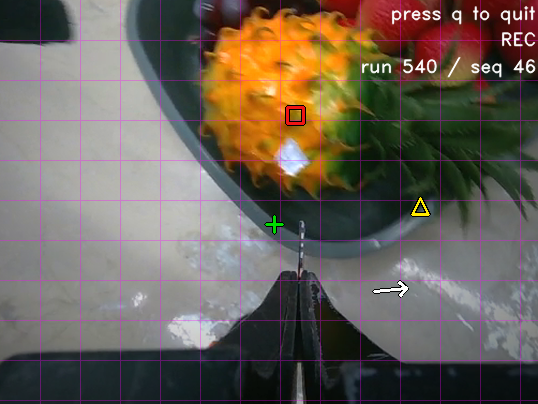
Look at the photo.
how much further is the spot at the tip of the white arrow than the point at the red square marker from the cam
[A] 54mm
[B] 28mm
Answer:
A
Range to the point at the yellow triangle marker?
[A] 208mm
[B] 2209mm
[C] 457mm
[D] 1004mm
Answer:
A
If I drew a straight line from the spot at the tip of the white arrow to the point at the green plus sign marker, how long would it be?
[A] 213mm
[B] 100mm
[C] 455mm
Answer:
B
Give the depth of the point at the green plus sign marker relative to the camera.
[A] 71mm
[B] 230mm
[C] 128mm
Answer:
B
